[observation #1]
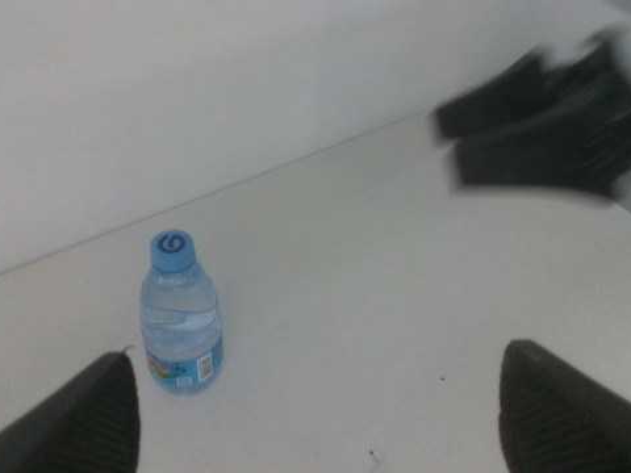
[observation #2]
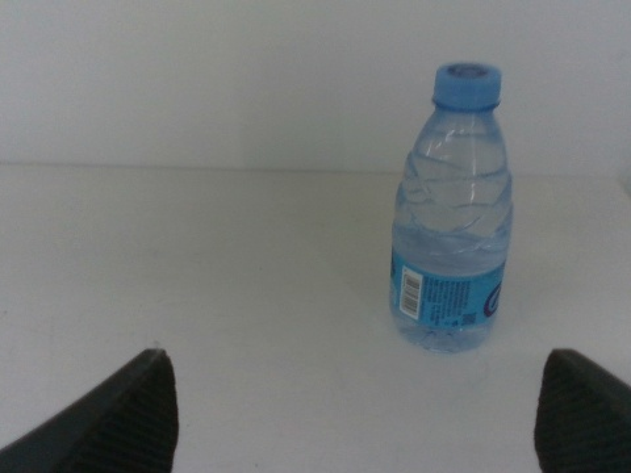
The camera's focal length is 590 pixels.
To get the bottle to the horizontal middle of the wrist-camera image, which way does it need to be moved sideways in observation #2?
Left

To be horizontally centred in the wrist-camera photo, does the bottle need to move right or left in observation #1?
Right

